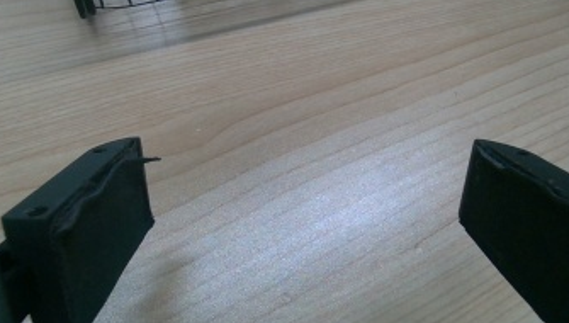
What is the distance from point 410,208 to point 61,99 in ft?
0.482

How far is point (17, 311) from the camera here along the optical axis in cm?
6.1

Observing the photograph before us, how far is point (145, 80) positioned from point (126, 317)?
9.8cm

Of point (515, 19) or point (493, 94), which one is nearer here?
point (493, 94)

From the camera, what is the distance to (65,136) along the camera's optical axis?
0.142 metres

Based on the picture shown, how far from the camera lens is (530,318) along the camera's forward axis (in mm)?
123

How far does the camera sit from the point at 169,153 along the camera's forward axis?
14.3 centimetres

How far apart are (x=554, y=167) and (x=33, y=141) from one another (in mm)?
165

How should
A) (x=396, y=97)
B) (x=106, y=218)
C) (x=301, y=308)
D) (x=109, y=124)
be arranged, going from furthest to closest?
(x=396, y=97), (x=109, y=124), (x=301, y=308), (x=106, y=218)

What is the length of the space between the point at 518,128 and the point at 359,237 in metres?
0.099

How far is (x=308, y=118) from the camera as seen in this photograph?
0.160m

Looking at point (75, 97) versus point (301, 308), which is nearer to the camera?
point (301, 308)

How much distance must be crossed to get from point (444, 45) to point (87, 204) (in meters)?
0.191

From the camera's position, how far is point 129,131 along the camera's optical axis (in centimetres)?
14.6

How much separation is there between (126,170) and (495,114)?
0.536 ft

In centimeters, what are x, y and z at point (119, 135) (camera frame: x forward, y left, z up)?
(14.5, 6.5, 1.0)

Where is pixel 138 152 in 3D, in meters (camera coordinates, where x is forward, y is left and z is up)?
(0.090, 0.036, 0.002)

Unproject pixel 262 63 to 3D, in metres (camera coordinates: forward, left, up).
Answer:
(0.175, 0.010, 0.046)

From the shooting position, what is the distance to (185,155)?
14.3 cm

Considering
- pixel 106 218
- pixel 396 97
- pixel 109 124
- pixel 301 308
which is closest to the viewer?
pixel 106 218

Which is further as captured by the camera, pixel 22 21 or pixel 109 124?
pixel 22 21

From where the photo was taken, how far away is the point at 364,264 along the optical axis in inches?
5.00

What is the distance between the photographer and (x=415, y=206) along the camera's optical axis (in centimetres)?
14.2
